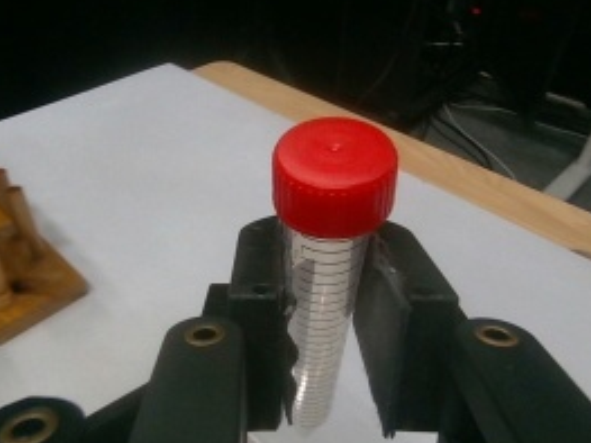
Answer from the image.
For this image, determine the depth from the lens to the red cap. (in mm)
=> That's 65 millimeters.
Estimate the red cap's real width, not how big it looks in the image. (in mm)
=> My estimate is 17 millimeters.
